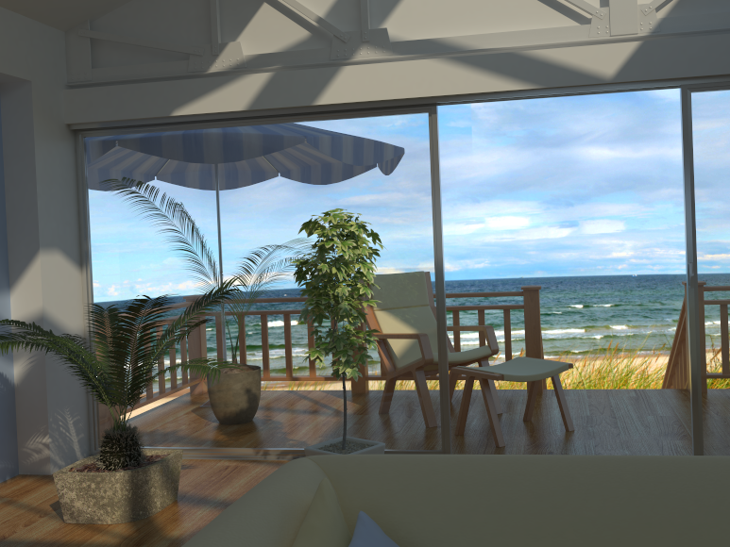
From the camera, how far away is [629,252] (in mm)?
10642

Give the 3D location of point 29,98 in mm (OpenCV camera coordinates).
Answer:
(-1859, -973, 4676)

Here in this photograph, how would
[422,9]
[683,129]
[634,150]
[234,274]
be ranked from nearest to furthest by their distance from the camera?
1. [683,129]
2. [422,9]
3. [234,274]
4. [634,150]

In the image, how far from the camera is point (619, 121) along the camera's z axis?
34.7ft

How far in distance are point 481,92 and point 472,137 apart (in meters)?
6.60

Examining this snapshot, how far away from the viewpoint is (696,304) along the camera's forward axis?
427cm

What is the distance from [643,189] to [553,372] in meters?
6.19

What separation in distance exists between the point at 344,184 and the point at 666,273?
703 cm

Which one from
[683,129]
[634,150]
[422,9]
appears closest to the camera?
[683,129]

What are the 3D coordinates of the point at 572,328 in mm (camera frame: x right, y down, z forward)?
(2710, 719, 10871)

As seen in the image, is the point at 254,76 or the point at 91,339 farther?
the point at 91,339

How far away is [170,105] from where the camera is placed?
4.81m

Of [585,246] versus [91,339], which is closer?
[91,339]

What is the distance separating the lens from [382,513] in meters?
2.17

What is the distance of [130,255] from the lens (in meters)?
5.05

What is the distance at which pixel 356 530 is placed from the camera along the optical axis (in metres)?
1.95

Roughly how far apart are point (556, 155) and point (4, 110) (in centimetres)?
760

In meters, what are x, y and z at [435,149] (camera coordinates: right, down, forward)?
(0.39, -0.68, 4.58)

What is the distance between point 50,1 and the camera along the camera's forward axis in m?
4.57

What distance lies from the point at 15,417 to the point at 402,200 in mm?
2496

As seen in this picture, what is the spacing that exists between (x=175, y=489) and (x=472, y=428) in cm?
203

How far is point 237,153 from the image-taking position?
4864 millimetres

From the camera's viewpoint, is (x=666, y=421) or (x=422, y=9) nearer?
(x=422, y=9)
